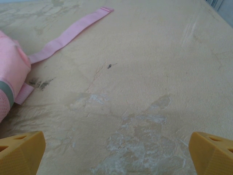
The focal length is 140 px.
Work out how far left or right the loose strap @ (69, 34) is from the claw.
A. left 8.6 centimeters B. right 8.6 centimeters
A.
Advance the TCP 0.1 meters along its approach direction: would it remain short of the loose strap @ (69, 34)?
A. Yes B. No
A.
